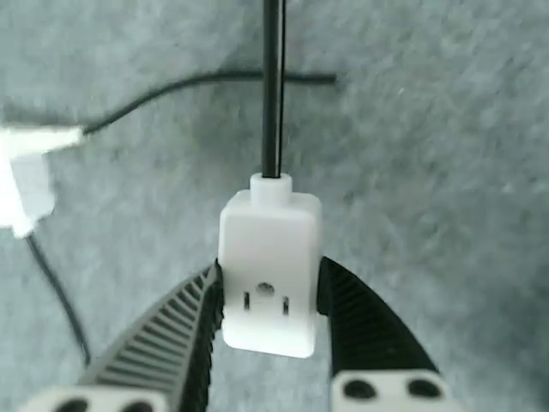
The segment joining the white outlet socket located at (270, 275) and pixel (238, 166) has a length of 8.4 centimeters.
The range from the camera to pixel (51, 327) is 25.1 centimeters.
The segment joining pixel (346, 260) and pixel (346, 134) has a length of 5.9 centimeters.
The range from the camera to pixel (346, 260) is 18.5 centimeters.
